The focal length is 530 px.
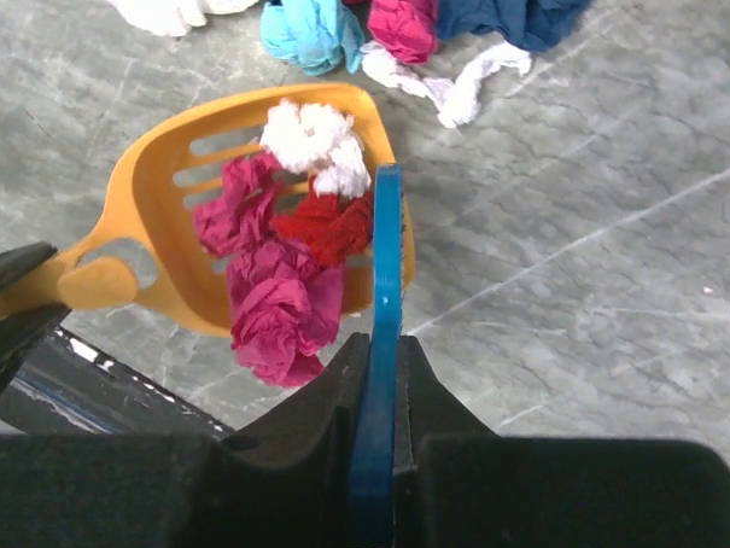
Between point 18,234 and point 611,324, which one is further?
point 18,234

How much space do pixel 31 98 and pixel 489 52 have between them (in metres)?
0.227

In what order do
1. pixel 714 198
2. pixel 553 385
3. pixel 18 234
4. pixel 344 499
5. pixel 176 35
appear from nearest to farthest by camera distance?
pixel 344 499 → pixel 714 198 → pixel 176 35 → pixel 553 385 → pixel 18 234

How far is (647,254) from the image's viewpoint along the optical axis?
8.87 inches

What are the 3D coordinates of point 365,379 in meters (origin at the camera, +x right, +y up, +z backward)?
(0.000, -0.022, -0.111)

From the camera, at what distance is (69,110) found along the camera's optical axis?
0.271 metres

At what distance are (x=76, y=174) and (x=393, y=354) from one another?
24.1cm

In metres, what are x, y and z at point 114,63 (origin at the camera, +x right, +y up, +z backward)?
(-0.116, 0.098, -0.252)

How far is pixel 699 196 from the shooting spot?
20.8 centimetres

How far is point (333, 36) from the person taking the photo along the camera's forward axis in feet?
0.634

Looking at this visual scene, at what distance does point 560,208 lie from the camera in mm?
227

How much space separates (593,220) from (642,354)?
77 millimetres

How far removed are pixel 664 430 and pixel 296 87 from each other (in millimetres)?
250

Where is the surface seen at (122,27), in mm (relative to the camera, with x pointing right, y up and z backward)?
(-108, 111, -243)

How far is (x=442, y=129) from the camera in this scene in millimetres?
225

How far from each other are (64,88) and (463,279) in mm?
216

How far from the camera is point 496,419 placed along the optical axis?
29.2 centimetres

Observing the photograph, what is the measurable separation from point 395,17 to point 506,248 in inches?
4.41

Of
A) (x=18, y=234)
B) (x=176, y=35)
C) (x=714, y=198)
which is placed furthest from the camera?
(x=18, y=234)

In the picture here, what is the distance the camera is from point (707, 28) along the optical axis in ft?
0.594

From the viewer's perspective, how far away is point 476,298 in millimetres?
259

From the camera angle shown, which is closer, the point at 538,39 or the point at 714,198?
the point at 538,39

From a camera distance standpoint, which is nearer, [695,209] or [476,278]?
[695,209]
